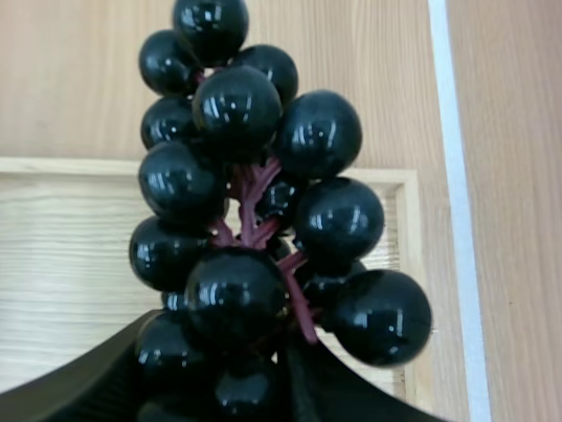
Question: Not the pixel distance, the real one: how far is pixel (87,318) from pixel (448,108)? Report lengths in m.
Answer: Approximately 0.253 metres

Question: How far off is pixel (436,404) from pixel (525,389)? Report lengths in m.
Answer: Approximately 0.052 metres

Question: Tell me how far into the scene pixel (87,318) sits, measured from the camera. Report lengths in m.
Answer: Approximately 0.218 metres

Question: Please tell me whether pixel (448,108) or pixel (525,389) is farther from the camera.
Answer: Pixel (448,108)

